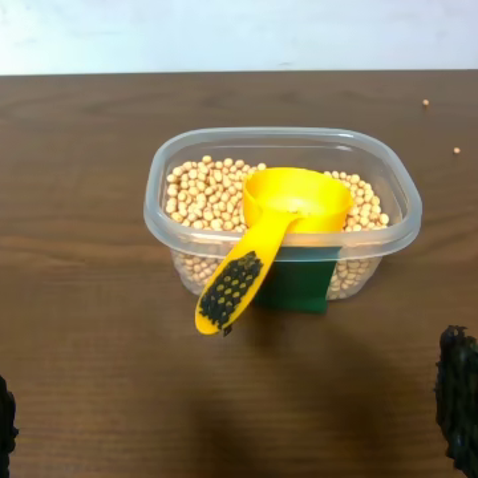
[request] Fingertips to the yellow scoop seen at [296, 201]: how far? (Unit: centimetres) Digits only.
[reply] 19.5
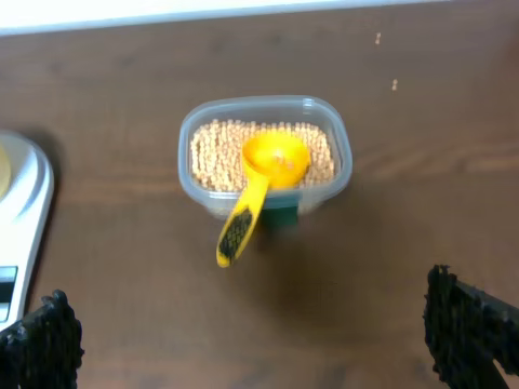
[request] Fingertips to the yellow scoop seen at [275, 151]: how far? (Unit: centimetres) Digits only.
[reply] 26.2
